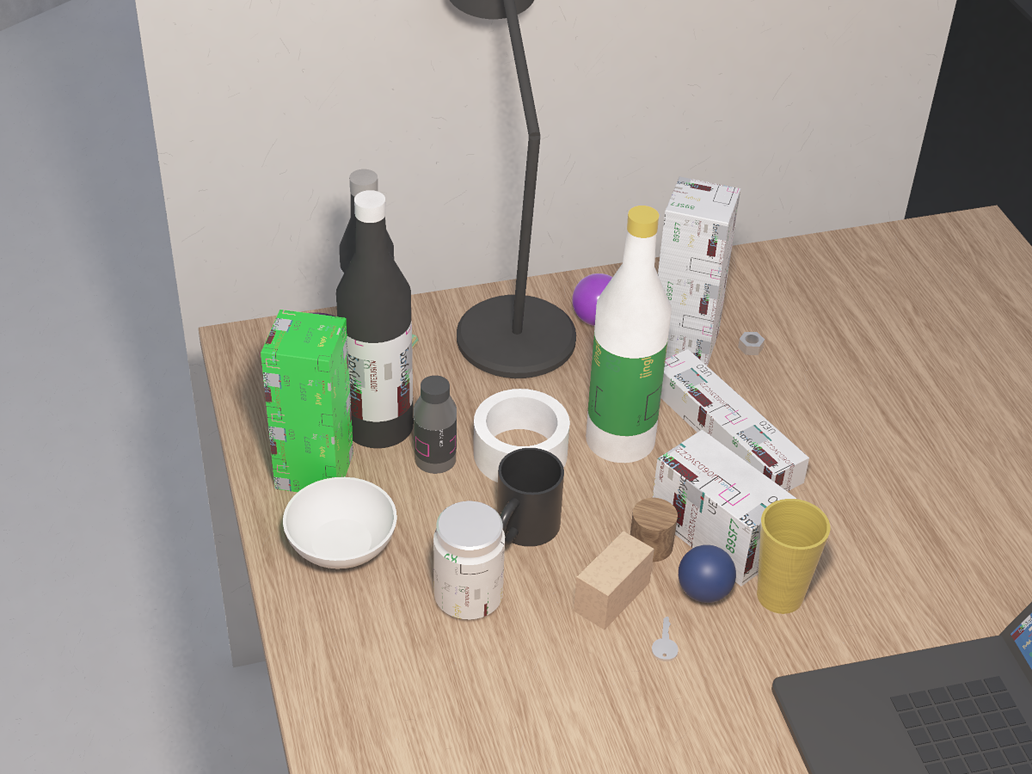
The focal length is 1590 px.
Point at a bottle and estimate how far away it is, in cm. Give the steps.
Location: (629, 349)
Endpoints: (594, 329), (668, 338)
Span in pixels = √((668 - 594)² + (338 - 329)²) = 75 px
Actual span ≈ 7.5 cm
Distance = focal length · actual span / span in pixels = 1590 · 7.5 / 75 = 159.0 cm
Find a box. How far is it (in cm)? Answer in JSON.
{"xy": [730, 420], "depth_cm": 170.3}
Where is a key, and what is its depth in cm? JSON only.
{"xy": [665, 645], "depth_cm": 152.1}
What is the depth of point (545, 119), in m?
2.059
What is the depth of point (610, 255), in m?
2.246
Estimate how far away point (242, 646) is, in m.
2.589
